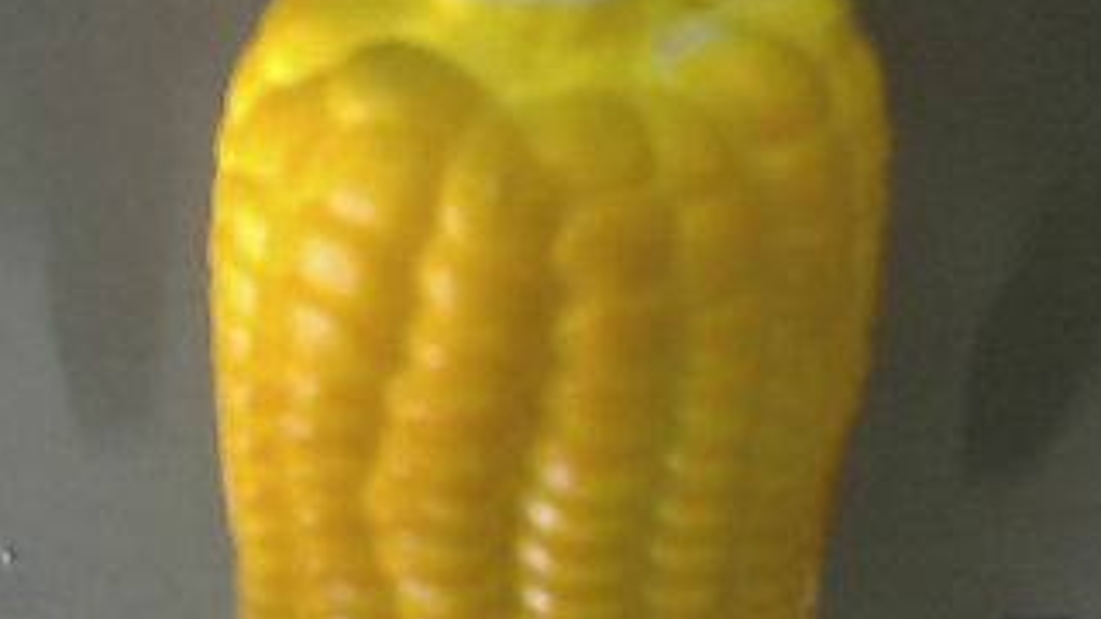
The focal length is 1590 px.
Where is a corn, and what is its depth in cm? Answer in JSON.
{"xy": [555, 149], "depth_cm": 9.8}
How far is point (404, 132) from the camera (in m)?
0.10
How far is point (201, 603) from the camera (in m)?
0.17
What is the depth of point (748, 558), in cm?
11.3
